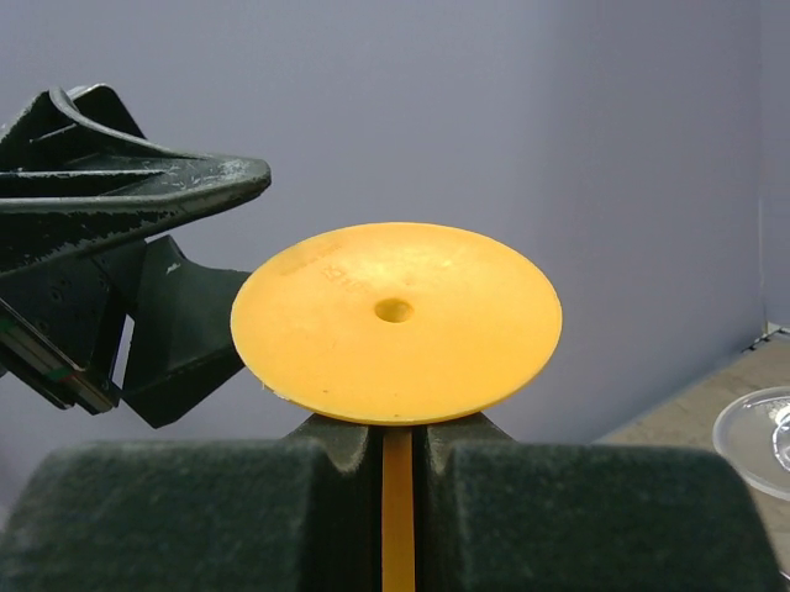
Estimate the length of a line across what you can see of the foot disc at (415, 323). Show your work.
True size ≈ 7.0 cm
Endpoints: (231, 323), (561, 323)
Size in pixels = 561 - 231 = 330 px
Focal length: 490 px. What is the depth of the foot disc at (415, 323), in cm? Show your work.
Distance from the camera = focal length × true size / size in pixels = 490 × 7.0 / 330 = 10.4 cm
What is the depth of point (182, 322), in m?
0.172
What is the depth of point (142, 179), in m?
0.136
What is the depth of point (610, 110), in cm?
56.9
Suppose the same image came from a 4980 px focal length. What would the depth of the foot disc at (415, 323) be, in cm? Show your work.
Distance from the camera = focal length × true size / size in pixels = 4980 × 7.0 / 330 = 105.6 cm
